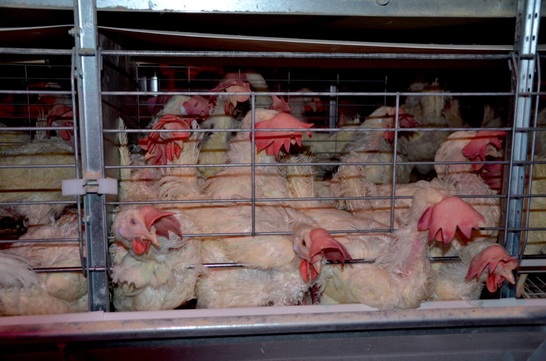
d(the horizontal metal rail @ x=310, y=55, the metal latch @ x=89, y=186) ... 35.1cm
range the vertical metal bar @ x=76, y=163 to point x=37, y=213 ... 36.3cm
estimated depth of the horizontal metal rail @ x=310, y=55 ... 83.5cm
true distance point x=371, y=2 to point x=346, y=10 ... 3.7cm
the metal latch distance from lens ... 81.3cm
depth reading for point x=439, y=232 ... 83.2cm
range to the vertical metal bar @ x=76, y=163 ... 79.9cm
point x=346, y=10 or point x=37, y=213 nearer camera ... point x=346, y=10
